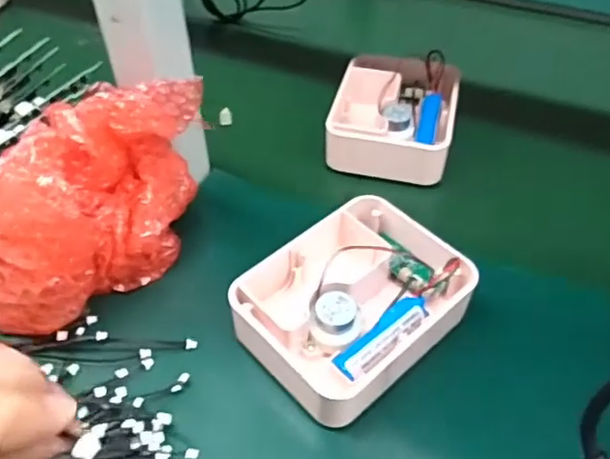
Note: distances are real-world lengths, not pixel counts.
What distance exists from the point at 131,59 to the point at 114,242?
11.7 cm

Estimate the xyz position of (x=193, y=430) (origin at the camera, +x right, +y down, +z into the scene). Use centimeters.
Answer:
(-6.3, 11.4, 33.8)

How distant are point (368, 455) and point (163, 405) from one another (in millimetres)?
121

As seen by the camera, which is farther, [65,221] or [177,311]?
[177,311]

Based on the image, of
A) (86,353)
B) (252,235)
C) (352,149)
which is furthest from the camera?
(352,149)

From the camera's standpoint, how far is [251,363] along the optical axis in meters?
0.366

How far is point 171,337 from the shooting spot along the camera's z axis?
14.94 inches

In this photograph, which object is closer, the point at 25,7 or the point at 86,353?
the point at 86,353

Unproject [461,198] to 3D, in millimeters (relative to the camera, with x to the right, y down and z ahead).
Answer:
(123, -25, 469)

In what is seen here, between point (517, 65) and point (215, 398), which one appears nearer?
point (215, 398)

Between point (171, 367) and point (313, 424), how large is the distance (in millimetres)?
94

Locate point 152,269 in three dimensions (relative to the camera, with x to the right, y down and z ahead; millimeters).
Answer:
(-105, 28, 409)

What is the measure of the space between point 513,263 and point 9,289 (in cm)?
32.7

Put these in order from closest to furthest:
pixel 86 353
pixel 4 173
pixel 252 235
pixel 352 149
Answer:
pixel 4 173
pixel 86 353
pixel 252 235
pixel 352 149

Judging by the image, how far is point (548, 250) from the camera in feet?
1.306

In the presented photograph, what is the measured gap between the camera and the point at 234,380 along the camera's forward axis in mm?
359

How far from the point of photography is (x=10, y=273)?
34.3 centimetres

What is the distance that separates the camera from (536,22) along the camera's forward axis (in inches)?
27.94

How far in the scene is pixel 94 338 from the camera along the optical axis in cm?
37.7

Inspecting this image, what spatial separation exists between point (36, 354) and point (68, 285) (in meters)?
0.053

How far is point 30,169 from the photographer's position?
1.080 ft

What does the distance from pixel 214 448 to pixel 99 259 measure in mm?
140

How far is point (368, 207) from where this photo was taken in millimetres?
402
